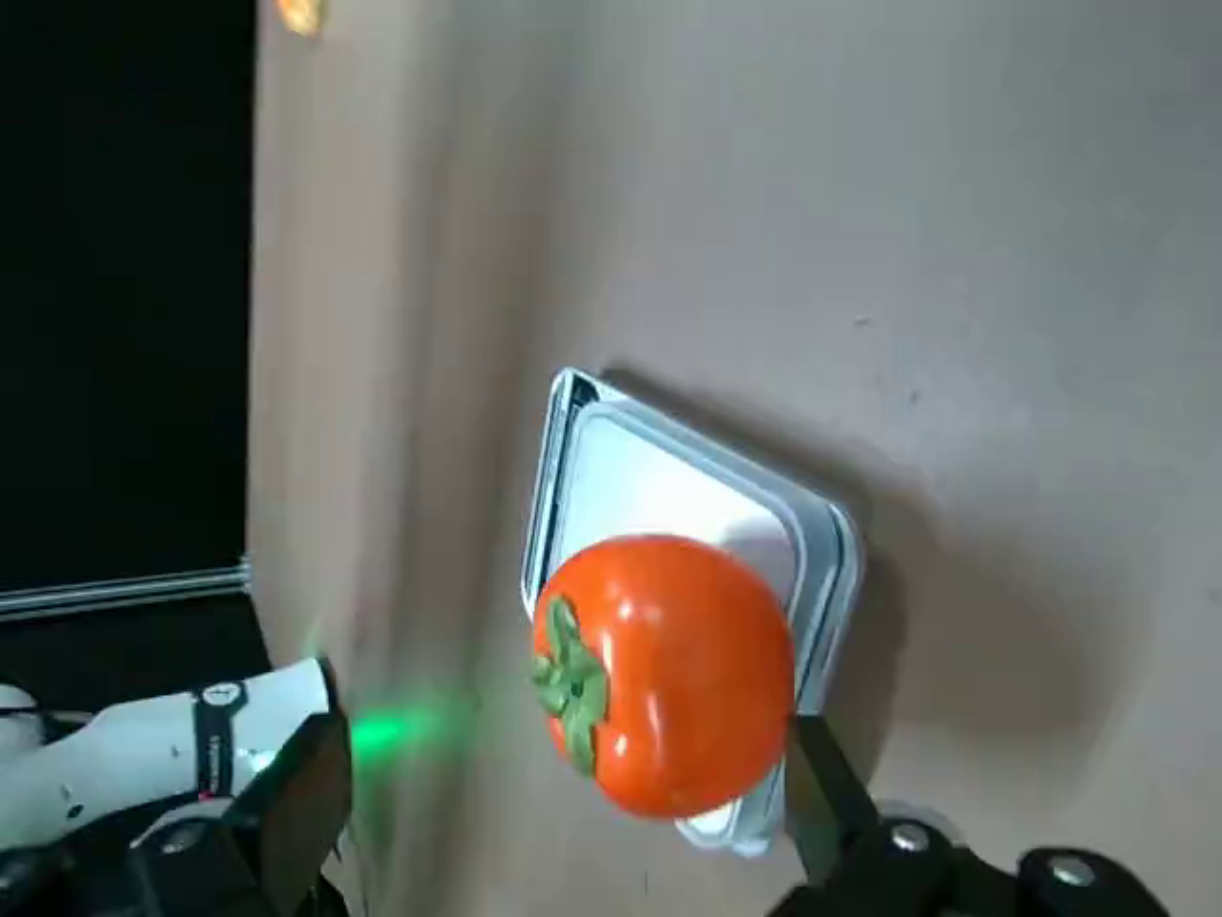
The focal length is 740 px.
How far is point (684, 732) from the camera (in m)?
0.20
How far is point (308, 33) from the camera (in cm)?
84.9
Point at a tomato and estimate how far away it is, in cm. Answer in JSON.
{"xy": [663, 654], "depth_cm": 19.9}
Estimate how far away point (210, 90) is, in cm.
107.8
